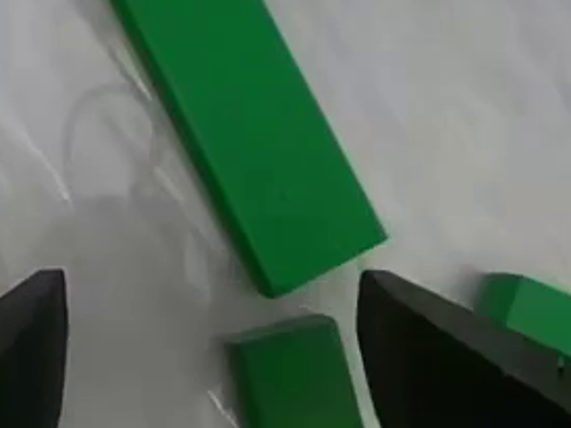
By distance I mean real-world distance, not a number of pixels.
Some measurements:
[INFO] est. distance the spot at pixel <239, 13> to the spot at pixel <69, 84>: 0.04 m.
[INFO] the spot at pixel <194, 410> depth (from camera): 0.16 m.
[INFO] depth to the spot at pixel <133, 314>: 0.16 m.
[INFO] camera-to-spot at pixel <152, 293> distance: 0.16 m.
